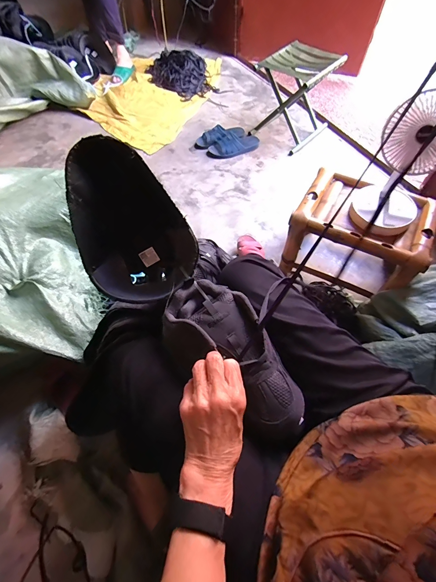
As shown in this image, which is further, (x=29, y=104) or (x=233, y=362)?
(x=29, y=104)

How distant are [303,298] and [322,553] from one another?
0.31m

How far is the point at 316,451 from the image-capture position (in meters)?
0.34

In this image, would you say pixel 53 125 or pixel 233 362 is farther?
pixel 53 125

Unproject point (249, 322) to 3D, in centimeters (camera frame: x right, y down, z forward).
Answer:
(4.4, 4.3, 39.1)

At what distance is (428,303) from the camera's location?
73.4 cm

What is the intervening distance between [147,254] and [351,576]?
0.44 meters

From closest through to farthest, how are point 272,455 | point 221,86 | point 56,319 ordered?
point 272,455, point 56,319, point 221,86

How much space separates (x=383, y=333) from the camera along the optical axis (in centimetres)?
74.7

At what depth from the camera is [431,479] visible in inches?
10.07

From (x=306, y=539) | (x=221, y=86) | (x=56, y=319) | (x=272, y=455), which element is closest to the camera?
(x=306, y=539)

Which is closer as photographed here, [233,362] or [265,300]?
[233,362]

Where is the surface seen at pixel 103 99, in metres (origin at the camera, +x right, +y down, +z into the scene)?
(-0.656, -1.097, 1.625)

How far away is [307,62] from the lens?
4.018 feet

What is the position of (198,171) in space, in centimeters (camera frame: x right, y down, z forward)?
(-8.8, -55.1, 130.5)

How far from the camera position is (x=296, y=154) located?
1331 millimetres

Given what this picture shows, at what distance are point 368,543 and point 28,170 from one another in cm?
109.3

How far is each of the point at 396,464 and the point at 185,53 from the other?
2144 millimetres

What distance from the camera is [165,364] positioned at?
1.346ft

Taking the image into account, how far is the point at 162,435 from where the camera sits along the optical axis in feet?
1.25

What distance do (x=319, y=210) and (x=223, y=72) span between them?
1.52 meters

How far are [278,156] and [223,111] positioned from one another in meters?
0.49

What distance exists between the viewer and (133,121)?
5.118 feet
